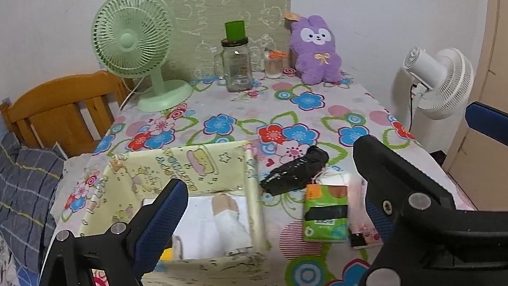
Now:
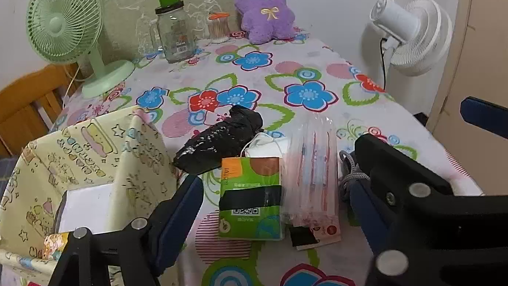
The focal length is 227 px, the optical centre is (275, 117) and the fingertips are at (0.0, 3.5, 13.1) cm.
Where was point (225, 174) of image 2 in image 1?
[310, 195]
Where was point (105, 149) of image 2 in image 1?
[206, 170]
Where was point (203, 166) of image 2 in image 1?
[283, 188]
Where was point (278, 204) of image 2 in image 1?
[345, 217]
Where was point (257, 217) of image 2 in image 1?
[332, 225]
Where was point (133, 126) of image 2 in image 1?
[250, 158]
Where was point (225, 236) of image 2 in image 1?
[308, 238]
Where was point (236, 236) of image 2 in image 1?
[317, 238]
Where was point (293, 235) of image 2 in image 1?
[352, 239]
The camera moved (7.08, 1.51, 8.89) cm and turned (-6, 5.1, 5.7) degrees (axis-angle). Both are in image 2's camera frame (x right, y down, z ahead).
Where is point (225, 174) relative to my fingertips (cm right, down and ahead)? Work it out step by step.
Same point in image 1: (310, 195)
Lens distortion: small
Without the rotation = (310, 195) rotated by (6, -5.1, -5.7) degrees = (295, 166)
Shift in x = 295 - 225 = 70 px
Pixels from centre = 295 - 275 = 20 px
Depth = (focal length * move right - pixels from centre * move ahead) / shift = (227 * 7.08 - 20 * 8.89) / 70 = (1607.16 - 177.8) / 70 = 1429.36 / 70 = 20.4 cm
Right of the camera ≈ -4.6 cm
Down from the camera ≈ 5.3 cm
Offset = (right, down, depth) - fingertips = (-4.6, 5.3, 20.4) - (0.0, 3.5, 13.1) = (-4.6, 1.8, 7.3) cm
Between the fingers? no
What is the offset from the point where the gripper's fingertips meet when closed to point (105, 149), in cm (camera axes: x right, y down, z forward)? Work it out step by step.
Same point in image 1: (206, 170)
Lens distortion: too large to triangulate
Depth by eye ≈ 18.8 cm
Right of the camera ≈ -18.0 cm
Down from the camera ≈ 3.4 cm
Offset = (right, down, depth) - fingertips = (-18.0, 3.4, 18.8) - (0.0, 3.5, 13.1) = (-18.0, -0.1, 5.7) cm
Between the fingers? no
